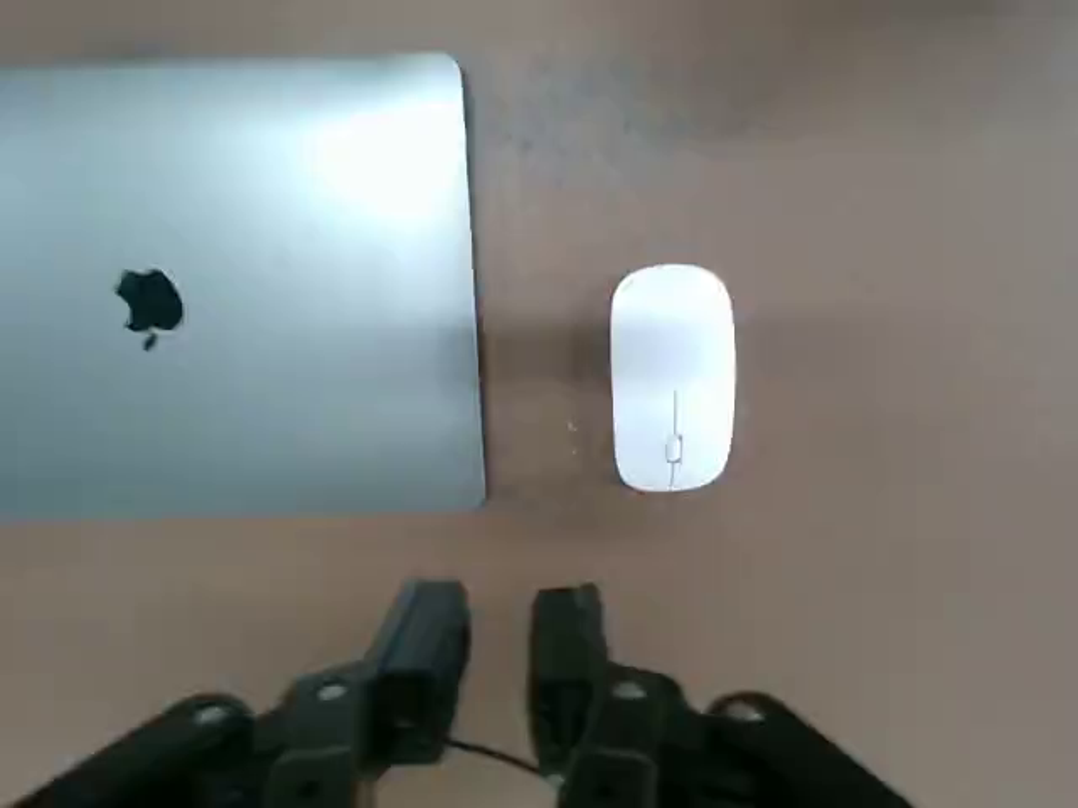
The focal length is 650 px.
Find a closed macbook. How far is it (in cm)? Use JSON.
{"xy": [236, 280], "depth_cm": 30.2}
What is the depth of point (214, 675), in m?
0.36
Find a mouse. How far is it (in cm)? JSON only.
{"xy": [671, 377], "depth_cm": 31.3}
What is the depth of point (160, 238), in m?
0.30
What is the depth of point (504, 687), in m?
0.37
